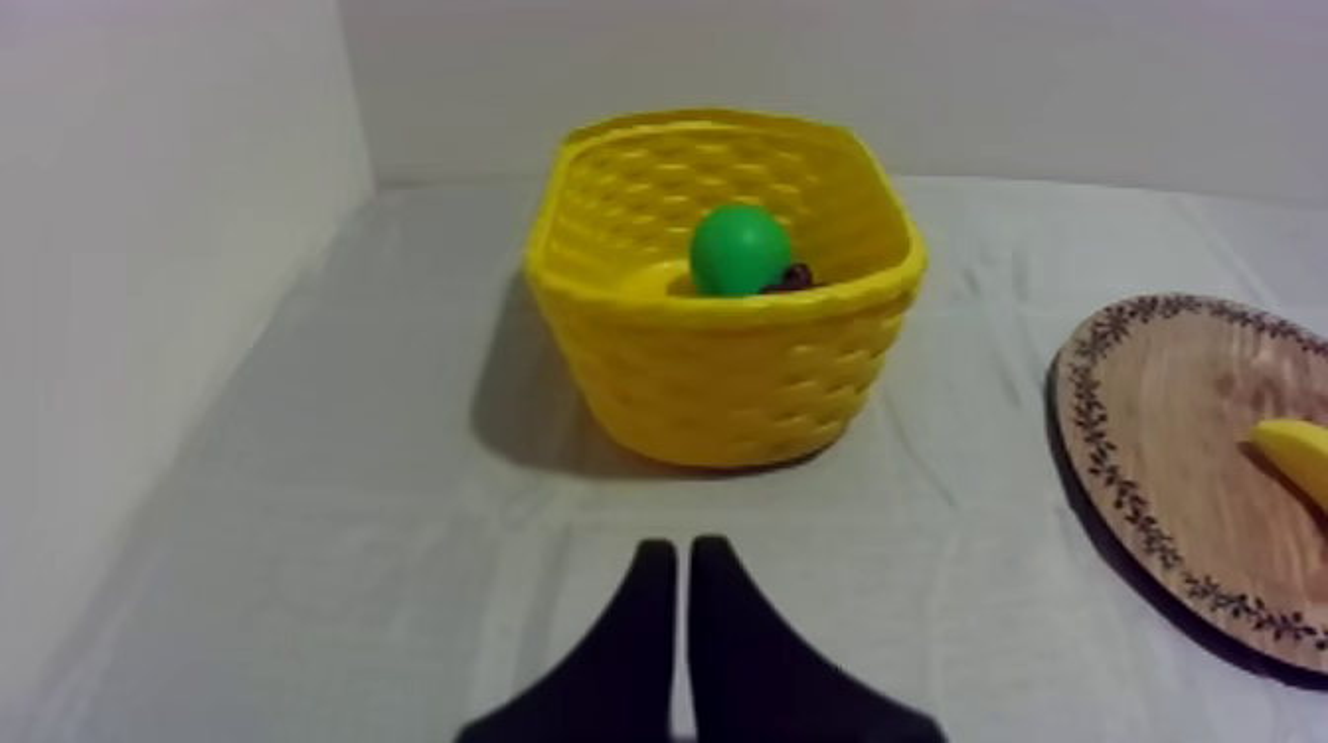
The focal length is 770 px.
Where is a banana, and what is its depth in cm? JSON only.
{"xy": [1297, 455], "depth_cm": 31.8}
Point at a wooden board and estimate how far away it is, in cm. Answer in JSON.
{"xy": [1166, 415], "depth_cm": 37.6}
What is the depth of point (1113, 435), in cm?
36.6
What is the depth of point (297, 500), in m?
0.381
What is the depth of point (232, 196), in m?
0.473
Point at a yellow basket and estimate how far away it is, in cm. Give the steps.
Position in the image: (722, 376)
Endpoints: (525, 271), (909, 306)
Size in the image = sqrt((909 - 525)^2 + (306 - 271)^2) = 386 px
Real size ≈ 16.7 cm
Distance = focal length * real size / size in the image = 770 * 16.7 / 386 = 33.3 cm
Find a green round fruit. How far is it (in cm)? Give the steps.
Position in the image: (738, 249)
Endpoints: (692, 250), (791, 250)
Size in the image = 791 - 692 = 99 px
Real size ≈ 5.8 cm
Distance = focal length * real size / size in the image = 770 * 5.8 / 99 = 45.1 cm
